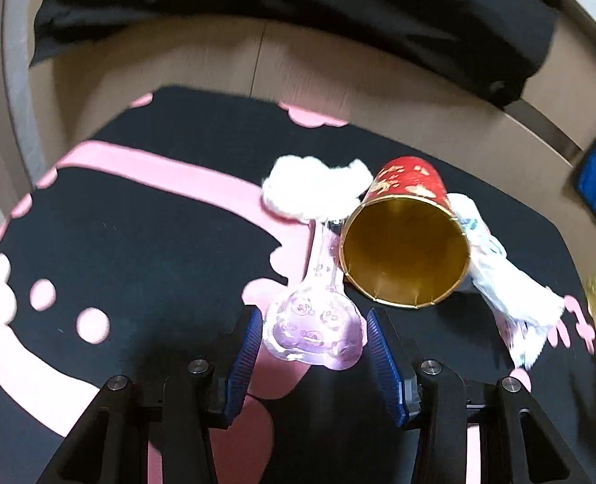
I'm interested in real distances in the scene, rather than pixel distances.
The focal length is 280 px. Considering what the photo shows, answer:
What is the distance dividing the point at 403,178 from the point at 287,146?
0.13 meters

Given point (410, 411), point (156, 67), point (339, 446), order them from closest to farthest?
point (410, 411) → point (339, 446) → point (156, 67)

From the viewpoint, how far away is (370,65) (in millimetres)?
248

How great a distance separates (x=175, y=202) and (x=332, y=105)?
209 millimetres

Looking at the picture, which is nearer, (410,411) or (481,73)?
(410,411)

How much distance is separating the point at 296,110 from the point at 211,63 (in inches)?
4.79

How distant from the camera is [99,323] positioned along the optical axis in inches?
4.46

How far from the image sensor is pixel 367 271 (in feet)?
0.51

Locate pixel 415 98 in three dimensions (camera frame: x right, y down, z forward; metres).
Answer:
(0.128, -0.159, 0.261)

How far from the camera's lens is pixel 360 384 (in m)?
0.12

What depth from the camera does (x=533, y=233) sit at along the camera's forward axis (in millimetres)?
257

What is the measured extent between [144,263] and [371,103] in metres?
0.27

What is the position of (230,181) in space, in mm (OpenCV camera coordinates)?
(-49, -44, 197)

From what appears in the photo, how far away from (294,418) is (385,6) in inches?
11.98

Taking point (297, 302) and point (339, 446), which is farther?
point (297, 302)

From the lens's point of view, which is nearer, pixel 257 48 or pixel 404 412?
pixel 404 412

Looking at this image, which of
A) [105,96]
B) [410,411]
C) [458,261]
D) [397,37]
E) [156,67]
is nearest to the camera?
[410,411]

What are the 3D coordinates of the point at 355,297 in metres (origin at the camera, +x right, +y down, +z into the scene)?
(0.033, 0.032, 0.156)

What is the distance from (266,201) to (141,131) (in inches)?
5.87

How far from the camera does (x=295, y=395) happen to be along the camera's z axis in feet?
0.38

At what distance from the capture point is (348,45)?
23.8 centimetres

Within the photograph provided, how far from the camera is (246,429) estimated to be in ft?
0.33

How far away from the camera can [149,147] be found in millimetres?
204
